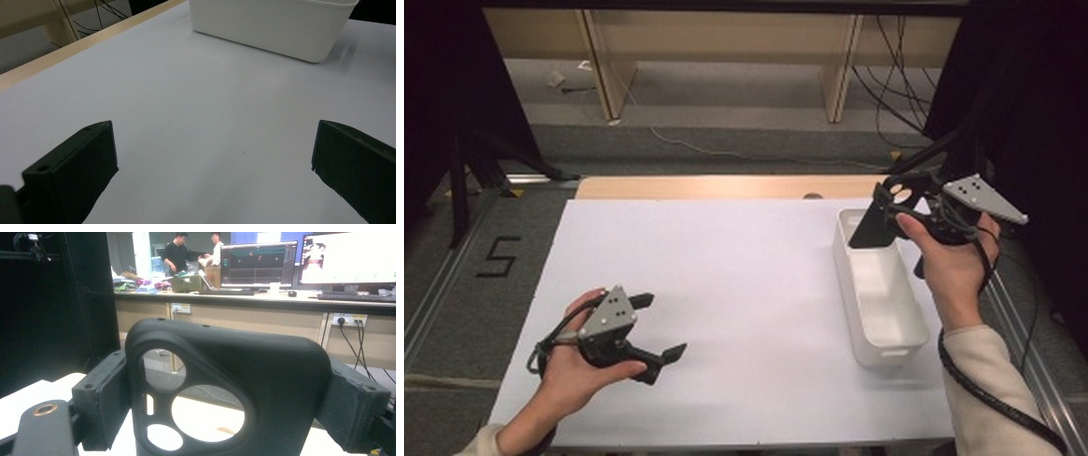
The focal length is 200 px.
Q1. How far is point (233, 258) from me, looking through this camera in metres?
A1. 1.76 metres

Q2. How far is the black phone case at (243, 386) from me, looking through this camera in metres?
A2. 0.08 metres

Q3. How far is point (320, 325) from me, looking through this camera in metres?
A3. 1.36 metres

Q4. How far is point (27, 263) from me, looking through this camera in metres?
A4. 1.18 metres

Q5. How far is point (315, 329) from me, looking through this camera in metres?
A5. 1.39 metres

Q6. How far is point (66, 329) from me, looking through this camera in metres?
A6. 1.44 metres

